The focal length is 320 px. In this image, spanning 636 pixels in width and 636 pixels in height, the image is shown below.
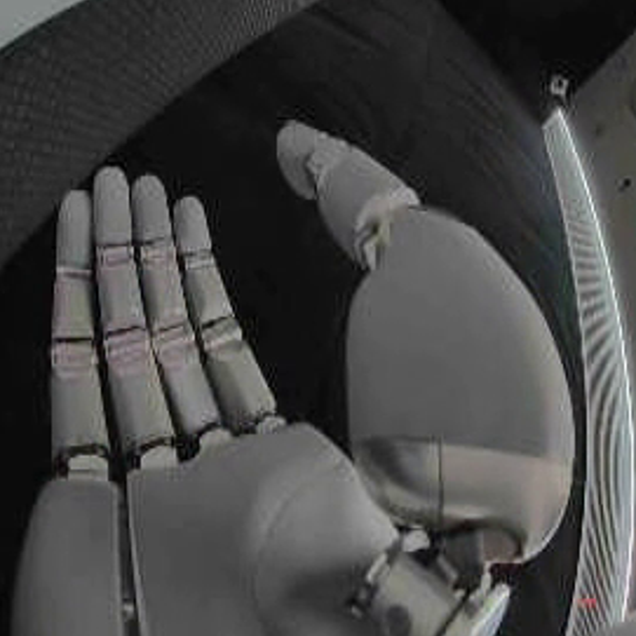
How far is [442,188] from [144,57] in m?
1.126

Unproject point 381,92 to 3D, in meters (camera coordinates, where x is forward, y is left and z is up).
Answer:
(1.133, -0.276, 0.726)

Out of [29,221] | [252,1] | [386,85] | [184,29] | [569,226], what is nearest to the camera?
[29,221]

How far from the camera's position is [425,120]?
1.211 m

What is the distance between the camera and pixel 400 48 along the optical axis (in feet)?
4.398

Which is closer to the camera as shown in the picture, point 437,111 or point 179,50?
point 179,50

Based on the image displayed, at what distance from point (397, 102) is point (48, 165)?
1.297m

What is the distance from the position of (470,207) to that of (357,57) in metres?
0.704

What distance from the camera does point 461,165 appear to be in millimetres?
1235

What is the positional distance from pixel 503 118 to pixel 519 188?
55.0 centimetres

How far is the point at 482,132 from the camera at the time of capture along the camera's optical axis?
4.803 ft

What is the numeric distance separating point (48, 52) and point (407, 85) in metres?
1.464

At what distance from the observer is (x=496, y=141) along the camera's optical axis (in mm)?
1519

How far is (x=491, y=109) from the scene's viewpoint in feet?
5.455

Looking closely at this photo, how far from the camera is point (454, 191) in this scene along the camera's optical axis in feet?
3.749

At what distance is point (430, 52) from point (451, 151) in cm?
70.5

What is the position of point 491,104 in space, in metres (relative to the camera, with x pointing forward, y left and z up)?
(1.693, -1.177, 1.062)

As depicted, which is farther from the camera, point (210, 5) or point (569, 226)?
point (569, 226)

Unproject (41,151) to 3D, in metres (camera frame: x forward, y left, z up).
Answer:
(0.150, 0.192, 0.084)

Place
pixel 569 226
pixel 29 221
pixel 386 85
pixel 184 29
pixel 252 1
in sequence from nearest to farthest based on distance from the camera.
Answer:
1. pixel 29 221
2. pixel 184 29
3. pixel 252 1
4. pixel 386 85
5. pixel 569 226

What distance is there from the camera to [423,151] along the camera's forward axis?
1125 mm

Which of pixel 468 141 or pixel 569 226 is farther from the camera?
pixel 569 226

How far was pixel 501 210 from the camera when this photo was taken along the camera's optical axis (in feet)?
4.249
